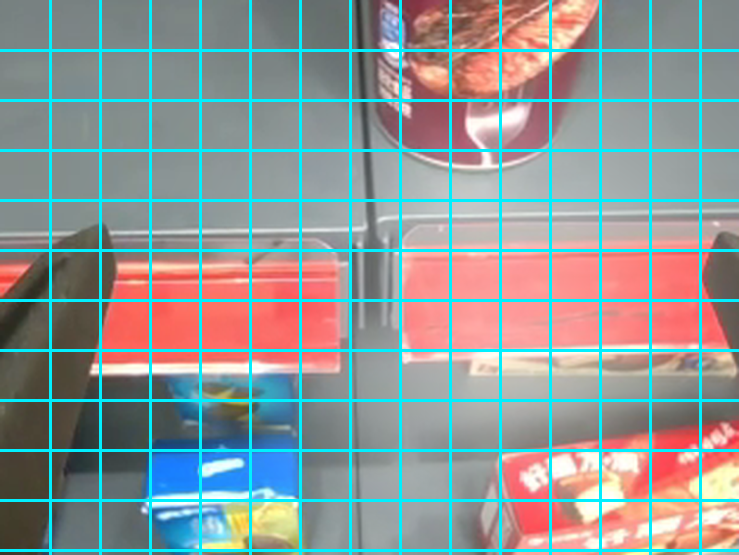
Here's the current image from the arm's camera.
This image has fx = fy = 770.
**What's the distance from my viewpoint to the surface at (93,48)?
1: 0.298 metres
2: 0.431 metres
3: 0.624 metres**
1

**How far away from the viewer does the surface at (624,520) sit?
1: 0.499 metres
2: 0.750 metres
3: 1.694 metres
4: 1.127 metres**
1

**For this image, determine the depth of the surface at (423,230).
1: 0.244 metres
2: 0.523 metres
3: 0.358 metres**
1

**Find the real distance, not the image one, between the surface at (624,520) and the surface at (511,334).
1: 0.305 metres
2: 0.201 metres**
1

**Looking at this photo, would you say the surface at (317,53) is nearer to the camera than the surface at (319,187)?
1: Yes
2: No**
2

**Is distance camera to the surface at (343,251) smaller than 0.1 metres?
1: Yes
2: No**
2

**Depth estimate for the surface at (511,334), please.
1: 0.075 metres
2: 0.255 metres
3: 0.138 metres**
2

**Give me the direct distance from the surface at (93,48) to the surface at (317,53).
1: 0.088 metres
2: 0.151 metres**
1

